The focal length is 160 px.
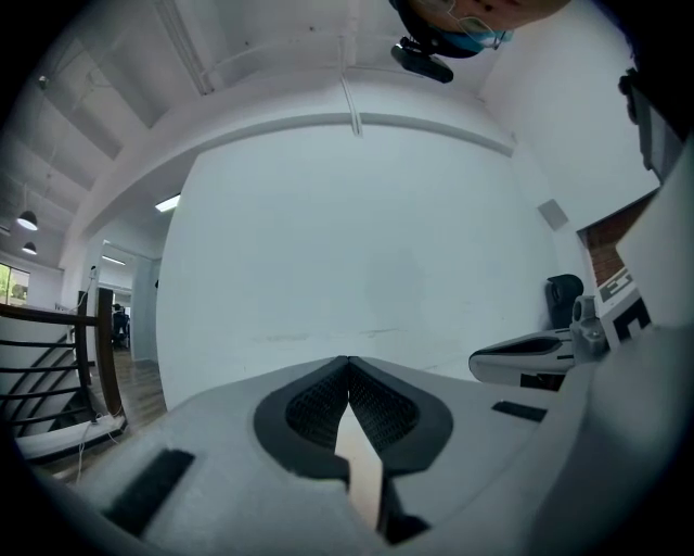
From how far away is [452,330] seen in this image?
526 millimetres

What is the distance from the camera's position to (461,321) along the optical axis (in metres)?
0.533

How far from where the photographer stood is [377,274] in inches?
22.12

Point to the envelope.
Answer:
[363,474]

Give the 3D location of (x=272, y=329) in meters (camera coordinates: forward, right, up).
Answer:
(0.514, -0.253, -0.178)

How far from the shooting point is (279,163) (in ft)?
2.156

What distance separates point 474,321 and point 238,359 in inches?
35.19

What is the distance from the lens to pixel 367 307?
0.537 m

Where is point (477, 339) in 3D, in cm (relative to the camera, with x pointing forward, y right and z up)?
(51.8, 50.8, -24.4)

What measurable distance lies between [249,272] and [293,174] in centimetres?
46.5

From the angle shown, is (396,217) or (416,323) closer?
(416,323)

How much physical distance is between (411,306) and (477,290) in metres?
0.308

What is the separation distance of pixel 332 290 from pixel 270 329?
0.825ft

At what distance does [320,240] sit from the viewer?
581 mm

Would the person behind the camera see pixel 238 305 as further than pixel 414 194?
No

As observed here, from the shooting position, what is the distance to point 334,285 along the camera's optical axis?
55.0cm

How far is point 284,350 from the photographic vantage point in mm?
501

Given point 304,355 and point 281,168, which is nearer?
point 304,355
